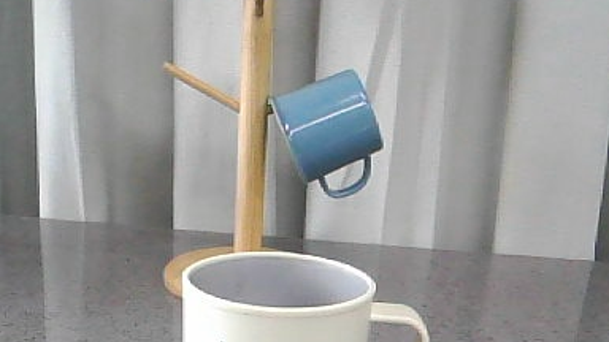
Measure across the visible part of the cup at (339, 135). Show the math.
Physical size ≈ 6.8 cm
Endpoints: (291, 154), (377, 121)
Size in the image = √((377 - 291)² + (154 - 121)²) = 92 px
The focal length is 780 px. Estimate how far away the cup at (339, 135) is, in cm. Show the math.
Distance from the camera = focal length × physical size / size in the image = 780 × 6.8 / 92 = 57.7 cm
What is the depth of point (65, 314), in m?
0.540
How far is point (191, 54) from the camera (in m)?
0.725
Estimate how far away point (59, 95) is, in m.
0.743
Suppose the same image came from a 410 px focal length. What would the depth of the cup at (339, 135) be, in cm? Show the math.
Distance from the camera = focal length × physical size / size in the image = 410 × 6.8 / 92 = 30.3 cm
